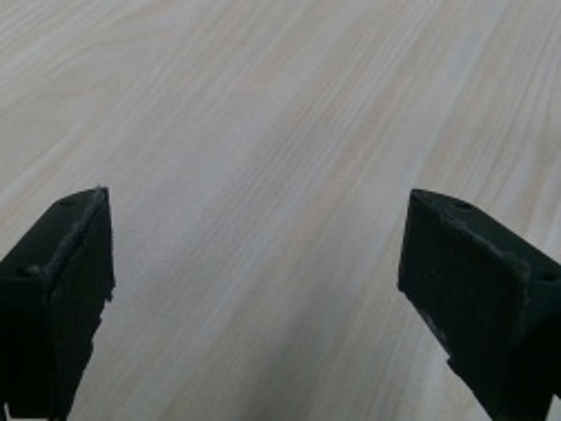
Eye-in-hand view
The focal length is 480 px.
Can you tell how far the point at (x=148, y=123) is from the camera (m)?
0.186 meters

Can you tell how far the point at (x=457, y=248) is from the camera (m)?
0.090 meters

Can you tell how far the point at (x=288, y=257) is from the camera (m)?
0.163 meters

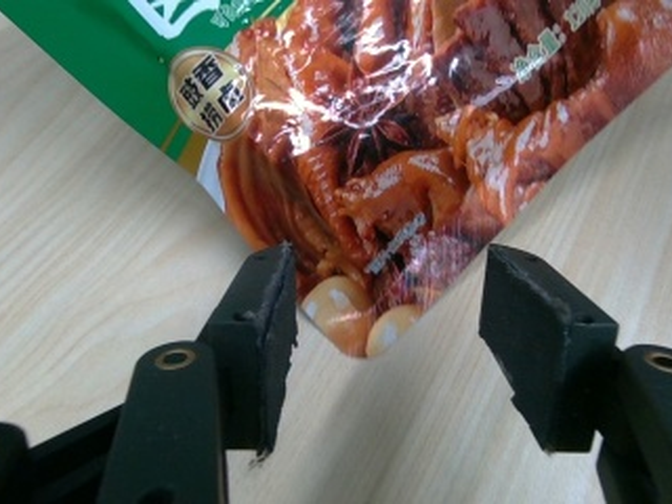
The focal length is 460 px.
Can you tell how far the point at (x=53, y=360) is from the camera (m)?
0.150 meters

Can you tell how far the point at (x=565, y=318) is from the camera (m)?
0.070 meters

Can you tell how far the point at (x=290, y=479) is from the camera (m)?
0.128 meters

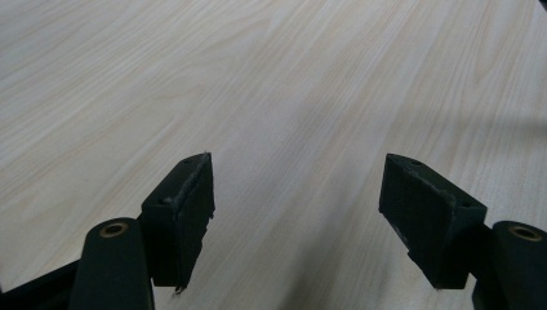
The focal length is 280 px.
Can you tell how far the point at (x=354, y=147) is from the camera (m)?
0.168 meters

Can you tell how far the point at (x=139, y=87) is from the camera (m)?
0.200 meters

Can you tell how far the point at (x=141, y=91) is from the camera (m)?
0.198 meters

